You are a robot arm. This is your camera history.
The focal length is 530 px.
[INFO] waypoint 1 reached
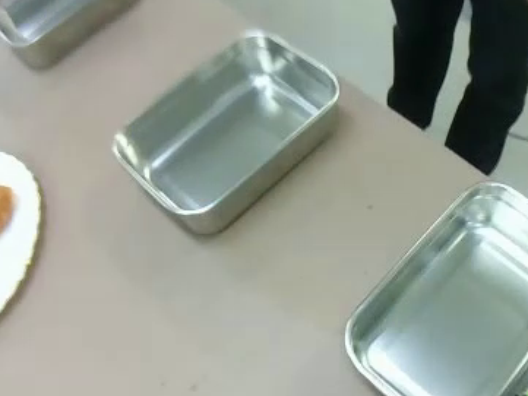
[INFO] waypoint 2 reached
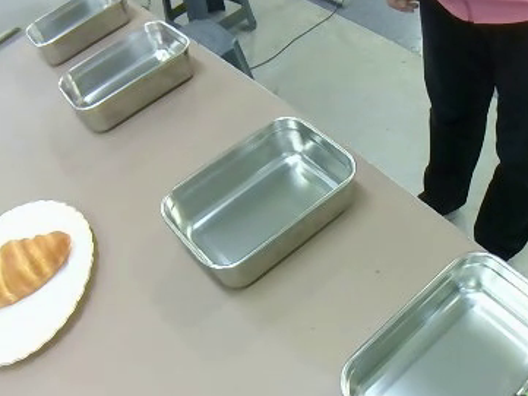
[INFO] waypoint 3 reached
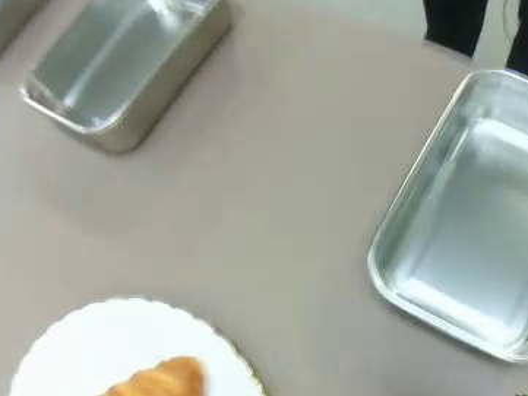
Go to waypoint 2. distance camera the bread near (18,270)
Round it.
56 centimeters

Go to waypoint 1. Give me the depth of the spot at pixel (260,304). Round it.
42 centimeters

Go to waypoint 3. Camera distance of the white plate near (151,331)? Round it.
37 centimeters

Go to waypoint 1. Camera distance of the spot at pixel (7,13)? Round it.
63 centimeters

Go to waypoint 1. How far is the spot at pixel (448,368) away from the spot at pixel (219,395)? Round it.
18 centimeters

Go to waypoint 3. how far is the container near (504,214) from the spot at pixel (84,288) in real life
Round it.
33 centimeters

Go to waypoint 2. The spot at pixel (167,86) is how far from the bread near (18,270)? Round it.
33 centimeters

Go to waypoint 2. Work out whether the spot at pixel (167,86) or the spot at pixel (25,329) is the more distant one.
The spot at pixel (167,86)

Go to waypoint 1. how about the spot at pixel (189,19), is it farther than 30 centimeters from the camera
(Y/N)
Y

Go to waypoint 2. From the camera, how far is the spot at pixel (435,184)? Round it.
148 centimeters

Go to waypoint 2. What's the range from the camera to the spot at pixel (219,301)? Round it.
52 centimeters

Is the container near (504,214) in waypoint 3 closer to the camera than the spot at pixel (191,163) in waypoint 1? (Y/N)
Y

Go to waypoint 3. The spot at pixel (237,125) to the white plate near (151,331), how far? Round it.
18 centimeters

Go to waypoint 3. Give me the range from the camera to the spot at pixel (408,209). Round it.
34 centimeters

